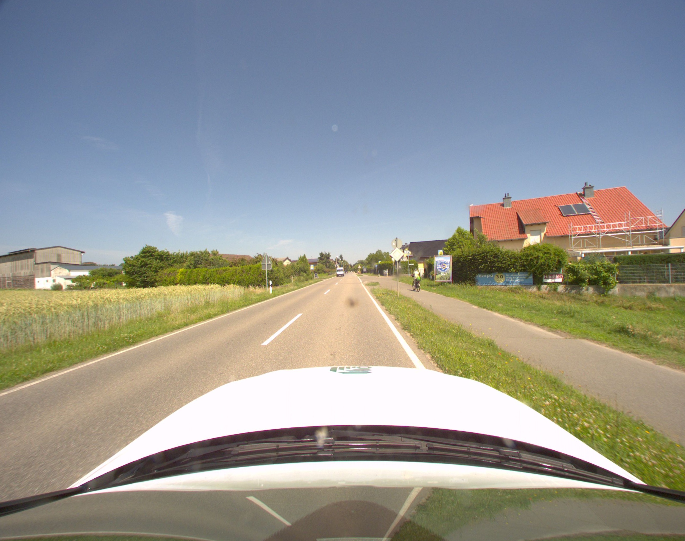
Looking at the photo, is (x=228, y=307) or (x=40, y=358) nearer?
(x=40, y=358)

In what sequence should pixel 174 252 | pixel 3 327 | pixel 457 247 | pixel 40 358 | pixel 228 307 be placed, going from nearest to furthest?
pixel 40 358 < pixel 3 327 < pixel 228 307 < pixel 457 247 < pixel 174 252

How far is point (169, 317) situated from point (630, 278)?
2694 centimetres

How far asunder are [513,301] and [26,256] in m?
114

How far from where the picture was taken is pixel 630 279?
57.1 feet

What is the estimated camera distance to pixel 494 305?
12.0m

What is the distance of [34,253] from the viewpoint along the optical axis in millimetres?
69160

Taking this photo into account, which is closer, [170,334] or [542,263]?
[170,334]

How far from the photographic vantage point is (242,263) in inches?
1369

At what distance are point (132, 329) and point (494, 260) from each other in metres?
21.7

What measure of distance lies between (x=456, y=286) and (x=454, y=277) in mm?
3184

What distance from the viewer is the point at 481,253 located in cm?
2026

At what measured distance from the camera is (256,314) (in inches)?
389

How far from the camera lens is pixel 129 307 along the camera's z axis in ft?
29.7

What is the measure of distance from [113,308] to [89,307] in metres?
0.82

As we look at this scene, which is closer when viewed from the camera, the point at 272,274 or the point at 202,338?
the point at 202,338

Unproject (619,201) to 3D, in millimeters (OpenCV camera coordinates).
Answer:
(28359, -6911, 26720)

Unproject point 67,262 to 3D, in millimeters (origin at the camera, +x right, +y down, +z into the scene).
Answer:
(-80846, -1866, 74041)

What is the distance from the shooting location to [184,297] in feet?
38.1

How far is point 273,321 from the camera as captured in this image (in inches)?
318

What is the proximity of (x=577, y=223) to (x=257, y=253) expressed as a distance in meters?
37.6

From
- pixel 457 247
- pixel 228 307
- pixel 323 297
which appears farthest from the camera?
pixel 457 247

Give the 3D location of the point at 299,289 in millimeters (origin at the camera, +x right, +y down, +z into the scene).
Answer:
(-4360, 1880, 23212)
